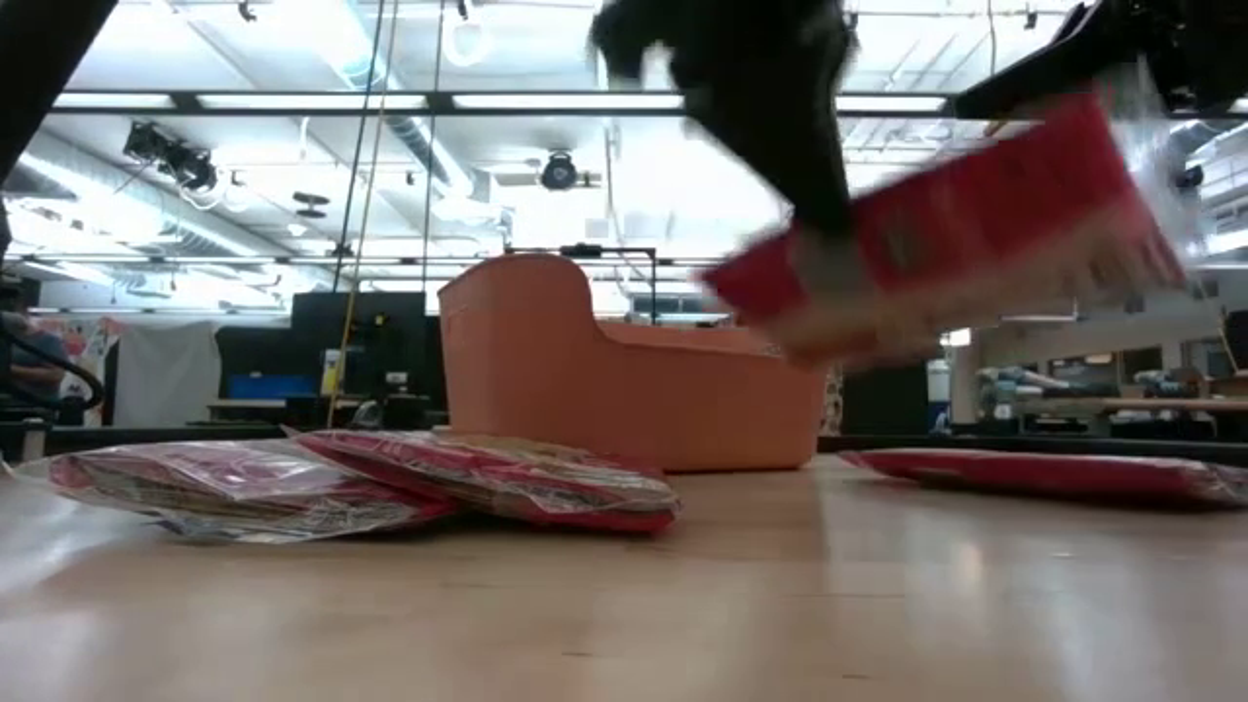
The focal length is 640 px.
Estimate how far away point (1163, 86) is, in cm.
27.4
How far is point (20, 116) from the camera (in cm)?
36.0
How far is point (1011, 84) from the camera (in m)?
0.316
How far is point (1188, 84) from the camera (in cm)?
24.2
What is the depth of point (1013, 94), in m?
0.317
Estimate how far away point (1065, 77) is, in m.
0.303
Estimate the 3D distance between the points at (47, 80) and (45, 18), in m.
0.035
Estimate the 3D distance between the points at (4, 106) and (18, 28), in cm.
4.5
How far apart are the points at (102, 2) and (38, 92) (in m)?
0.063
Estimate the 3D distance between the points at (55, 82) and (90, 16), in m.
0.044
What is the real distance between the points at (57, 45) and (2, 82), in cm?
3.4
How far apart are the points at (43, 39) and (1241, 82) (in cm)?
55.9
